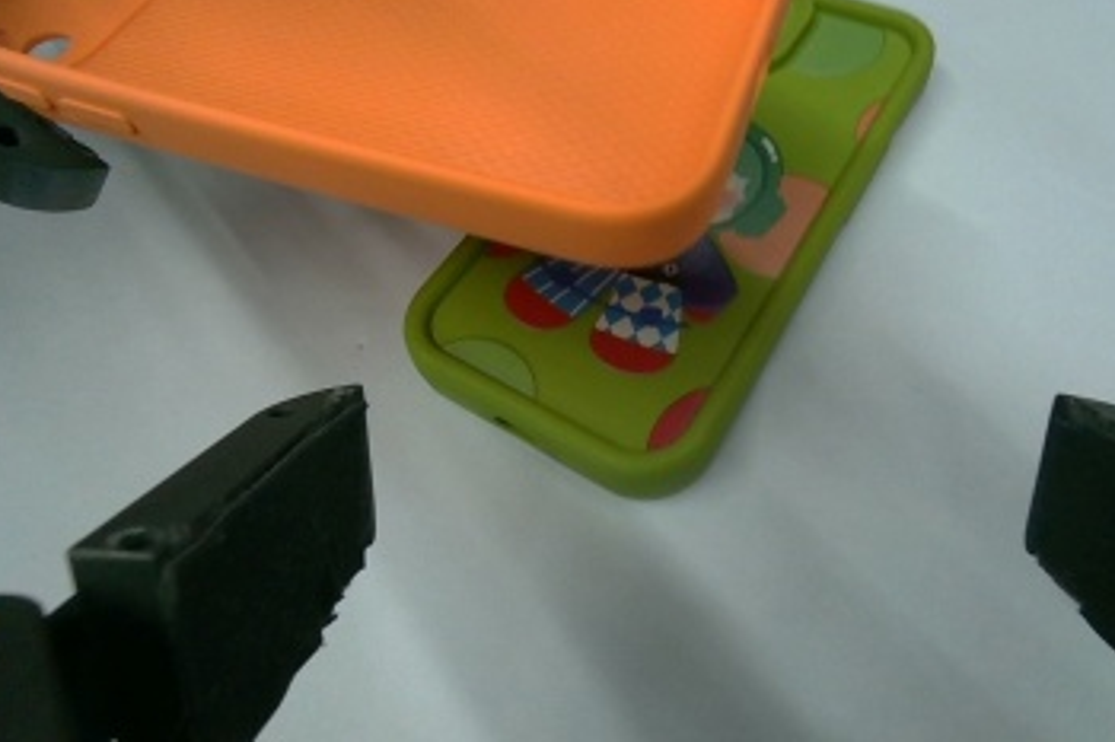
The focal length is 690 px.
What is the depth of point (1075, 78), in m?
0.184
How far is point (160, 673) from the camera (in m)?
0.053
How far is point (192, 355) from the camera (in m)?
0.174
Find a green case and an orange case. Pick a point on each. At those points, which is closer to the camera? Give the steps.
Green case: at (603, 358), depth ≈ 14.8 cm
Orange case: at (511, 109), depth ≈ 11.0 cm
Comparison: 11.0 < 14.8
Closer: orange case
